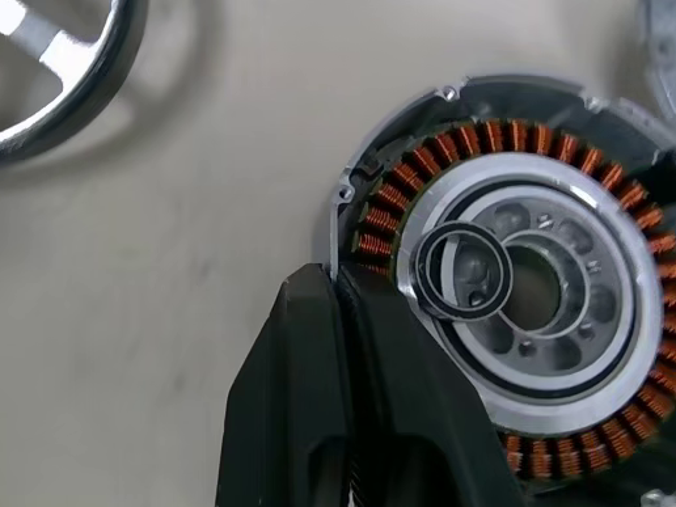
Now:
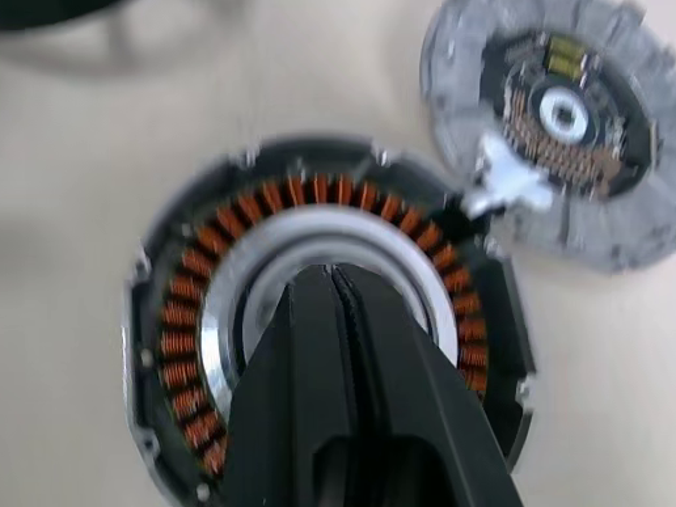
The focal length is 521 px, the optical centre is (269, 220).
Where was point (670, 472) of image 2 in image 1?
out of view
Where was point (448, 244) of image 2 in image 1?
[653, 205]
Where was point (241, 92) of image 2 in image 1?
[415, 28]
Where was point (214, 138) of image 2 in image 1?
[386, 75]
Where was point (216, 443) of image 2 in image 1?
hidden
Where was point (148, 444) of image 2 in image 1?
hidden
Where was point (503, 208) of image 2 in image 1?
out of view
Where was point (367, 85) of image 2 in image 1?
[545, 32]
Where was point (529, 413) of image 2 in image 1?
out of view
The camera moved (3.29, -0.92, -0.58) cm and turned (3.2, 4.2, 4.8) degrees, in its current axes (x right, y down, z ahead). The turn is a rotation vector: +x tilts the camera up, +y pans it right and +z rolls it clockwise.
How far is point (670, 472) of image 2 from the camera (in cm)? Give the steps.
Match in image 1: out of view, so can't triangulate
Estimated depth ~ 13.8 cm
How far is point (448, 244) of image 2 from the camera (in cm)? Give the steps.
Match in image 1: (653, 205)
Lens distortion: small
Corrected for the turn = (653, 205) rotated by (-3.2, -4.2, -4.8) degrees = (595, 205)
Parallax in x = 595 - 448 = 147 px
Pixels from centre = 595 - 269 = 326 px
Depth = (focal length * move right - pixels from centre * move ahead) / parallax = (521 * 3.29 - 326 * (-0.58)) / 147 = (1714.09 - (-189.08)) / 147 = 1903.17 / 147 = 12.9 cm
